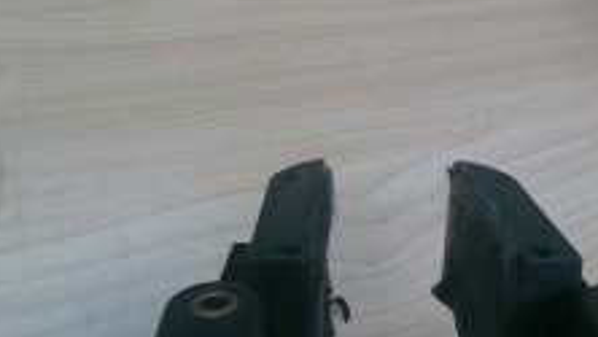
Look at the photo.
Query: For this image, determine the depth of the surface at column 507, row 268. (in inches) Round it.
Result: 3 inches
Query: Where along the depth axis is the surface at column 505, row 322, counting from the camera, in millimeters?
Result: 77 millimeters
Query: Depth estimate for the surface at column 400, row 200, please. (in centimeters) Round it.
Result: 21 centimeters
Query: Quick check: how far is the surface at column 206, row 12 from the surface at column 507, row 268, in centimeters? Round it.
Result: 20 centimeters
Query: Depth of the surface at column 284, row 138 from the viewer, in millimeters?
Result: 219 millimeters
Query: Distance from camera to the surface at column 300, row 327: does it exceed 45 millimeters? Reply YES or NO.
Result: YES
